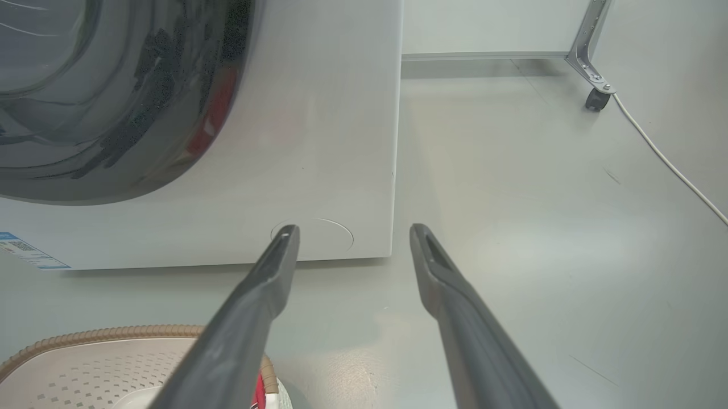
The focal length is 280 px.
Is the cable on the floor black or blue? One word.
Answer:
White
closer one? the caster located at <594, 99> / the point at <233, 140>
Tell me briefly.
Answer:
The point at <233, 140>, it seems.
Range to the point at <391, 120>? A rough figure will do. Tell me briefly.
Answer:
10 in.
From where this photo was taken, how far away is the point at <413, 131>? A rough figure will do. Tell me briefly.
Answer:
About 29 in from the camera.
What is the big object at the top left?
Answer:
A front-loading washing machine
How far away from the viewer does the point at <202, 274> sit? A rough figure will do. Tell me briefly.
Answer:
Looks like 19 in.
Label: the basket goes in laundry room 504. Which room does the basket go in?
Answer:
Laundry room 504
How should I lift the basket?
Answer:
Grip its rim firmly and keep it level so nothing falls out.
